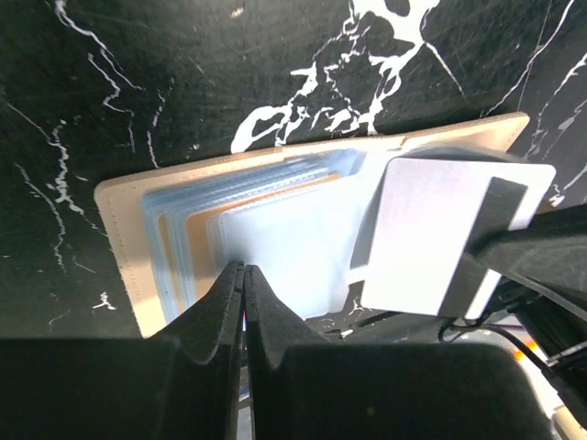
Work out how far the pale credit card seen at x=430, y=230 is from the spot at x=204, y=268.
Options: 3.6in | 6.2in | 10.7in | 18.4in
3.6in
Work out how far the spot at x=179, y=297 is from the spot at x=193, y=213.
Options: 3.1in | 1.8in | 5.2in | 8.7in
1.8in
Work out how far the spot at x=408, y=388 is from the spot at x=548, y=310.
Options: 38.1in | 183.8in | 17.4in | 83.7in
17.4in
Work out how far the spot at x=485, y=139 is from the spot at x=557, y=374.
Options: 6.5in | 12.6in | 3.3in | 24.7in
12.6in
Tell me the depth offset from the spot at x=179, y=297 to the spot at x=548, y=310.
Options: 9.6in | 2.4in | 4.8in
9.6in
the depth at the pale credit card seen at x=430, y=230?
Options: 6.6in | 11.9in
6.6in
Is the spot at x=557, y=374 set back farther from the camera than the spot at x=485, y=139?
Options: Yes | No
Yes
